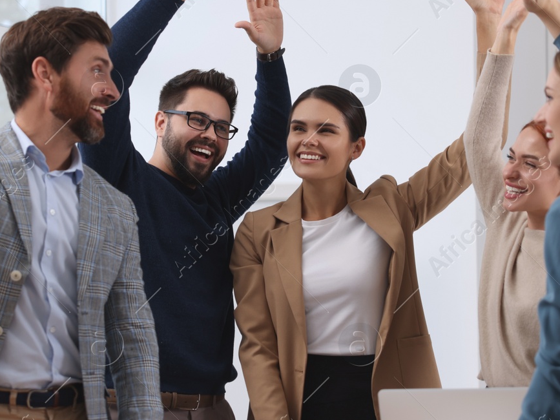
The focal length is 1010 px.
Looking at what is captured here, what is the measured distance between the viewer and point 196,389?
2.44 metres

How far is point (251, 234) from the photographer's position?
8.39ft

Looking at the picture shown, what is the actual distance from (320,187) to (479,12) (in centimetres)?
64

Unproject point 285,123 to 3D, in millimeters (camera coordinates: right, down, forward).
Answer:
(14, -244, 2826)

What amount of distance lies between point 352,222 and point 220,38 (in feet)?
6.84

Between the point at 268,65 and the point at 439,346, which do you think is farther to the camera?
the point at 439,346

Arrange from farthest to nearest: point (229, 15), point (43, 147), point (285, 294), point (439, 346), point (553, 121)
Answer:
point (229, 15), point (439, 346), point (285, 294), point (43, 147), point (553, 121)

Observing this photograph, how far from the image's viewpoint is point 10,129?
6.28ft

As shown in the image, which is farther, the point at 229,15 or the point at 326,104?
the point at 229,15

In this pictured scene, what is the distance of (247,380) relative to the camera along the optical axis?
243cm

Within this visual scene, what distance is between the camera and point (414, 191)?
8.71 ft

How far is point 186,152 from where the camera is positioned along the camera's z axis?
8.71ft

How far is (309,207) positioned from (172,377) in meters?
0.57

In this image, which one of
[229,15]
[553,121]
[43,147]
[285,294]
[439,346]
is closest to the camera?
[553,121]

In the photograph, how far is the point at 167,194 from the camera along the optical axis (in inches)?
101

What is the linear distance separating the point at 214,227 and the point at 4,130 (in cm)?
81

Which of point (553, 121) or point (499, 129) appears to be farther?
point (499, 129)

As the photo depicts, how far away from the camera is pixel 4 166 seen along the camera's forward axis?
183cm

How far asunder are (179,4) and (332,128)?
50 centimetres

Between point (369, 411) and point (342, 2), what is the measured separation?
2.11 m

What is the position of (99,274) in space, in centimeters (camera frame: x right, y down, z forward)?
(-34, 12, 188)

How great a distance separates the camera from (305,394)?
7.76 ft

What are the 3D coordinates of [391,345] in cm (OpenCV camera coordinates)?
(26, 32, 239)
